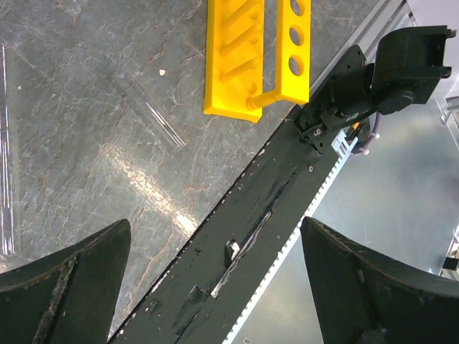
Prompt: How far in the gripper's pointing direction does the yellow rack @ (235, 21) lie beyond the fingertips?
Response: Approximately 28.5 cm.

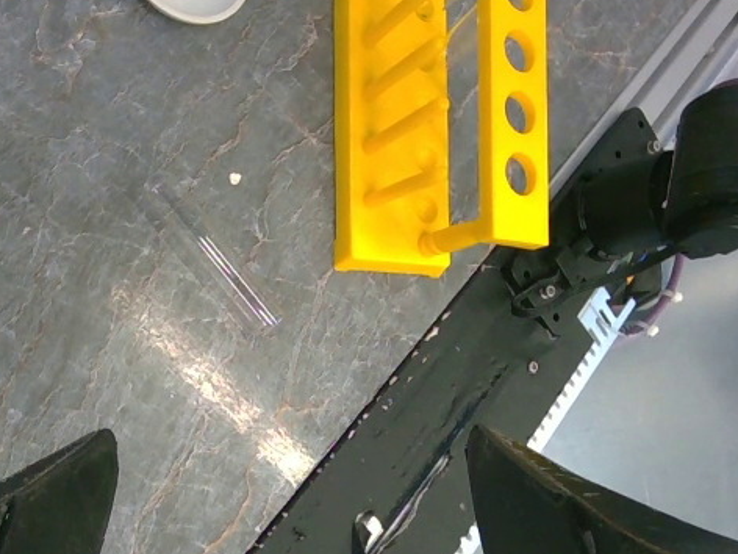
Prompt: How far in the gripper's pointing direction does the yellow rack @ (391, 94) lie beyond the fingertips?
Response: Approximately 27.8 cm.

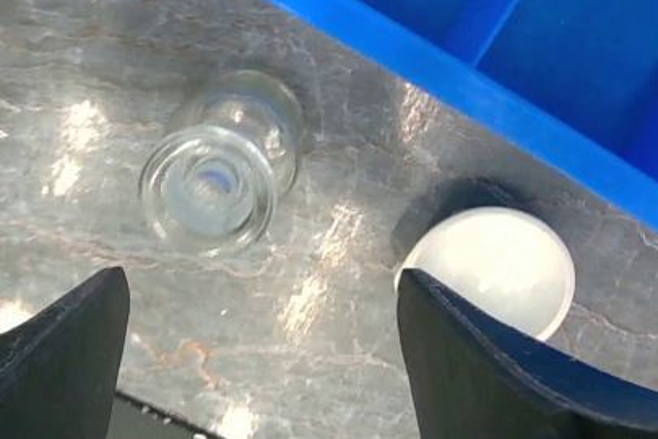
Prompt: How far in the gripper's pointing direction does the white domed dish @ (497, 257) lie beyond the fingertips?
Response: Approximately 5.9 cm.

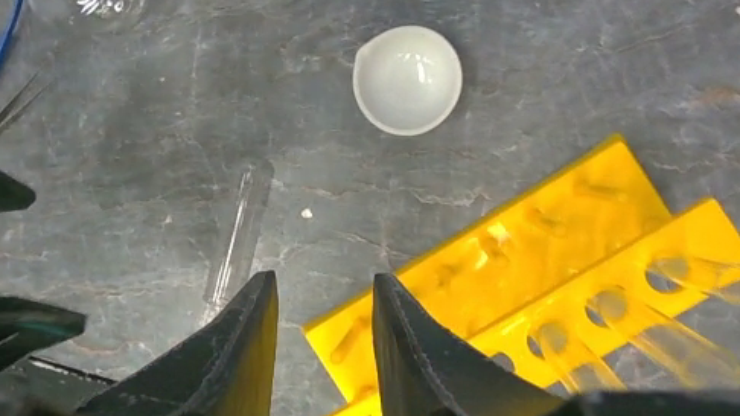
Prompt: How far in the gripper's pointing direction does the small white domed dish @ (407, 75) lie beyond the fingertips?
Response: Approximately 21.6 cm.

